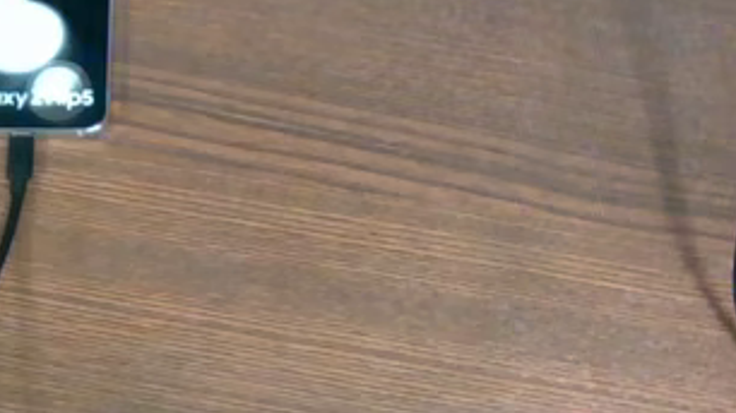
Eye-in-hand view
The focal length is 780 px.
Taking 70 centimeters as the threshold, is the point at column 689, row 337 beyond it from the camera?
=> no
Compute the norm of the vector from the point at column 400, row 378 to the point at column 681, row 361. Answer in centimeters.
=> approximately 11.5 centimeters
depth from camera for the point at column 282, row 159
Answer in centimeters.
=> approximately 33.4 centimeters
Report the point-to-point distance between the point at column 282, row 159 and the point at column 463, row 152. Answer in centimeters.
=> approximately 7.8 centimeters
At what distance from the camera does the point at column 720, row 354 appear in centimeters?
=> approximately 34.8 centimeters
